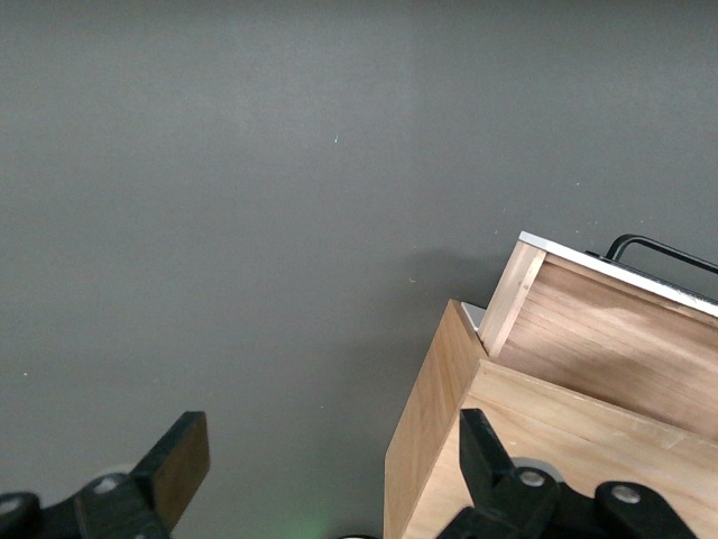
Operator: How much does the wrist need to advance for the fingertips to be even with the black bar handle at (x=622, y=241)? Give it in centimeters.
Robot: Approximately 24.3 cm.
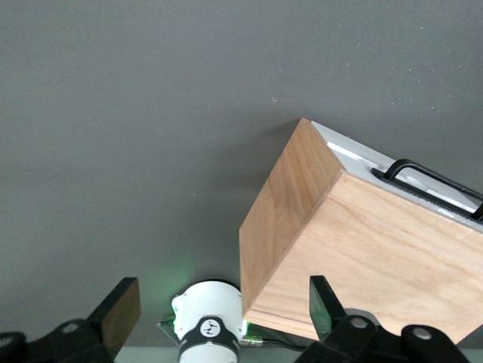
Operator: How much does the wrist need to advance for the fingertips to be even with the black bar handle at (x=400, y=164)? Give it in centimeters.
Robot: Approximately 19.9 cm.
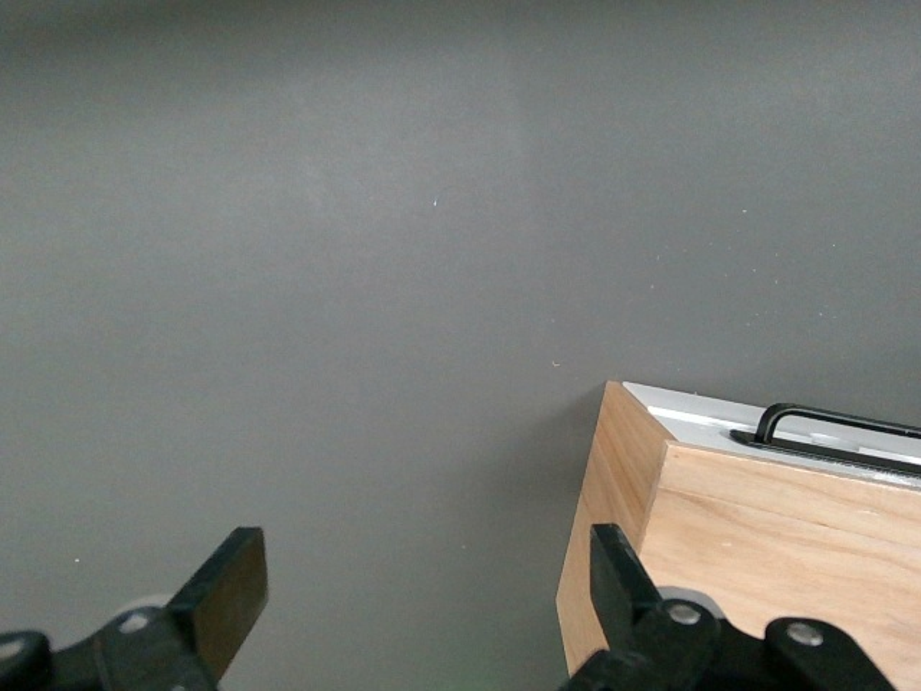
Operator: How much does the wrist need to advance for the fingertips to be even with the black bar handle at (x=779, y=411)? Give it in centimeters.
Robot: Approximately 24.8 cm.
